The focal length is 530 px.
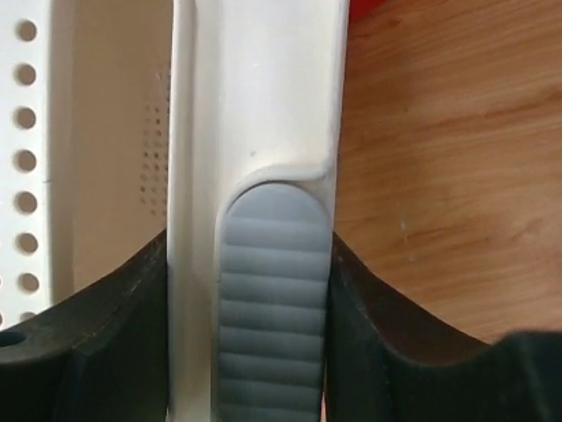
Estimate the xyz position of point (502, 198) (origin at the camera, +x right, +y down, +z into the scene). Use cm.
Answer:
(18.5, -1.1, 44.6)

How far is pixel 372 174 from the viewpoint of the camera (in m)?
0.493

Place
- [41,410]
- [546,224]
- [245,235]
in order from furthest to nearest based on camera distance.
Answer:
1. [546,224]
2. [245,235]
3. [41,410]

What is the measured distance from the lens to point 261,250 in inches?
4.51

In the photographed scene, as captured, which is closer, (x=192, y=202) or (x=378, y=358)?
(x=378, y=358)

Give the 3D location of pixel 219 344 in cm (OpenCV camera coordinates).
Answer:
(-1.4, 2.9, 11.8)

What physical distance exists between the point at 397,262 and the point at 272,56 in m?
0.385

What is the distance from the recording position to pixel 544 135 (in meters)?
0.437

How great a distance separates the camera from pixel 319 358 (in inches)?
4.60

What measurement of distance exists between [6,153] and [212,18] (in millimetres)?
74

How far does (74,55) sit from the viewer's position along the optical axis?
5.46 inches

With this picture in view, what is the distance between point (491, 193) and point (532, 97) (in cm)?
8.8

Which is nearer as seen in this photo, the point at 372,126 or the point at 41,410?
the point at 41,410

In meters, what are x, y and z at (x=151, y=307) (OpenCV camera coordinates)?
(-0.027, 0.020, 0.113)

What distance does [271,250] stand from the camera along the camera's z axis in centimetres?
11.5

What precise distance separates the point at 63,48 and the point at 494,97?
406mm

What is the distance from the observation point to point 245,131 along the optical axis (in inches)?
4.63

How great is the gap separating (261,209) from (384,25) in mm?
440

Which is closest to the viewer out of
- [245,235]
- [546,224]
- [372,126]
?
[245,235]

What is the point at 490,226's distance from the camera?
1.469ft

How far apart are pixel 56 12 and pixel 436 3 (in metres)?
0.431

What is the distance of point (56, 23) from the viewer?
0.431ft

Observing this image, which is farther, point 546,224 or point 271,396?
point 546,224
